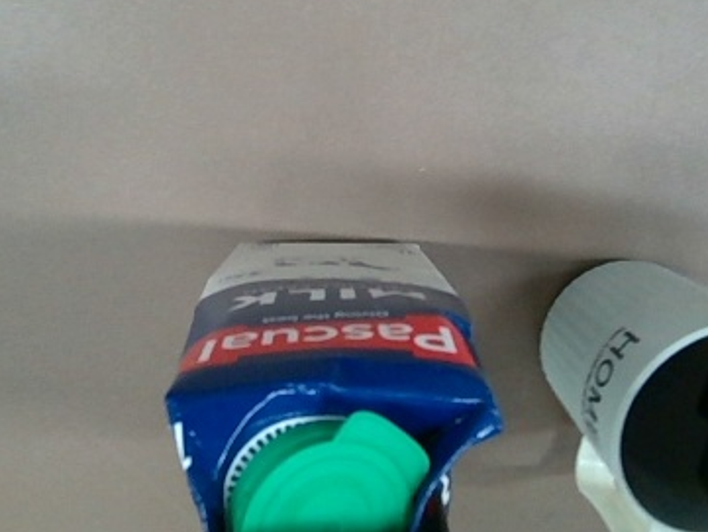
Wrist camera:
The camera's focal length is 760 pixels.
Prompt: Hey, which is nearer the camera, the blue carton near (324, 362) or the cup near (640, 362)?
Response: Pretty sure it's the blue carton.

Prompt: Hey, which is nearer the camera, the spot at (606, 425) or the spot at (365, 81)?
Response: Pretty sure it's the spot at (606, 425).

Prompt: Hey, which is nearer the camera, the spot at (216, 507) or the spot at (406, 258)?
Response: Pretty sure it's the spot at (216, 507).

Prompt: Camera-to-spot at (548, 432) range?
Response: The camera is 0.350 m from the spot at (548, 432).

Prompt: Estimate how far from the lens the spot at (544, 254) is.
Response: The spot at (544, 254) sits about 0.329 m away.

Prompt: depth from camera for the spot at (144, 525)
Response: It's 0.351 m away.

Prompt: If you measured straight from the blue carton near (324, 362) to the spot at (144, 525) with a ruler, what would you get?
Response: My estimate is 0.254 m.

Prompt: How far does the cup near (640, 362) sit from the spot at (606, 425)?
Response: Roughly 0.024 m in a straight line.

